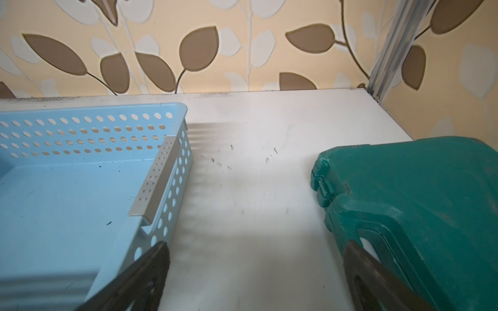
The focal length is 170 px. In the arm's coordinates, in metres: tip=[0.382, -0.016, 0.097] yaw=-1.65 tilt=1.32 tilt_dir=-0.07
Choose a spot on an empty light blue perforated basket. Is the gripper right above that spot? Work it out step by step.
Empty light blue perforated basket: pixel (94, 110)
Spot straight below the gripper: (254, 297)
Offset right in the picture ≈ -0.195 m
Offset up in the picture ≈ 0.155 m
Picture right, in the arm's axes = (cos(yaw), sin(yaw)) = (cos(-1.65), sin(-1.65)) = (-0.079, -0.997)
Picture up, in the arm's axes = (-sin(yaw), cos(yaw)) = (0.997, -0.079)
Move = offset right × picture right + offset up × picture up = -0.195 × (-0.079, -0.997) + 0.155 × (0.997, -0.079) = (0.170, 0.182) m
Goal = tip + move = (0.382, -0.016) + (0.170, 0.182) = (0.552, 0.166) m
Distance to move = √(0.170² + 0.182²) = 0.249 m
Lined up (within 0.02 m)? 0.249 ≥ 0.02, so no
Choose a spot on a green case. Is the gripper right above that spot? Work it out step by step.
Green case: pixel (418, 193)
Spot straight below the gripper: (254, 297)
Offset right in the picture ≈ 0.147 m
Offset up in the picture ≈ 0.058 m
Picture right, in the arm's axes = (cos(yaw), sin(yaw)) = (cos(-1.65), sin(-1.65)) = (-0.079, -0.997)
Picture up, in the arm's axes = (-sin(yaw), cos(yaw)) = (0.997, -0.079)
Move = offset right × picture right + offset up × picture up = 0.147 × (-0.079, -0.997) + 0.058 × (0.997, -0.079) = (0.046, -0.151) m
Goal = tip + move = (0.382, -0.016) + (0.046, -0.151) = (0.428, -0.167) m
Distance to move = √(0.046² + (-0.151)²) = 0.158 m
Lined up (within 0.02 m)? 0.158 ≥ 0.02, so no
